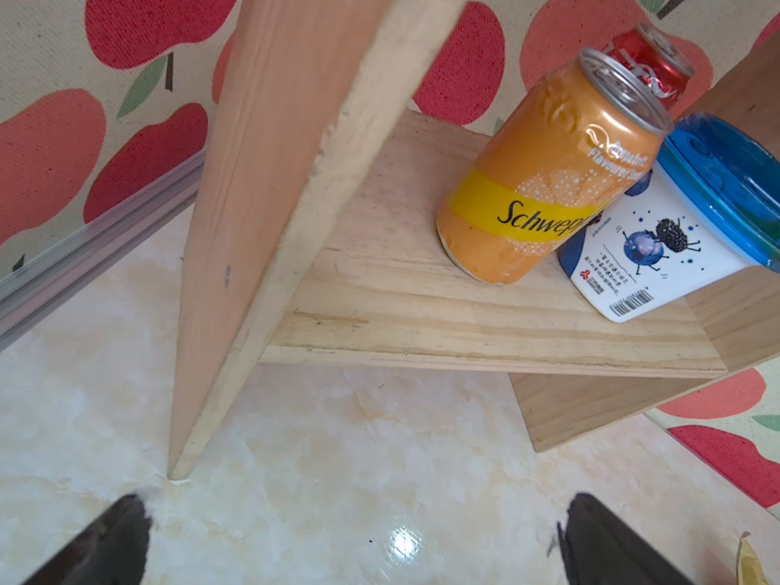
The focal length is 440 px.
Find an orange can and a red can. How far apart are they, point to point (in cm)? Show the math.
Orange can: at (574, 146), depth: about 19.6 cm
Red can: at (649, 59), depth: about 30.7 cm
Gap across the image: about 13.7 cm
Depth gap = 30.7 - 19.6 = 11.1 cm
Straight-line distance = sqrt(gap across the image^2 + depth gap^2) = sqrt(13.7^2 + 11.1^2) = 17.6 cm
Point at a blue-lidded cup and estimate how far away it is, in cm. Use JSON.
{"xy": [718, 212], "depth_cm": 23.4}
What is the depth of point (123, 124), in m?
0.408
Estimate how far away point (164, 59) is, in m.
0.404
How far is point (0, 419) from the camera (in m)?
0.305
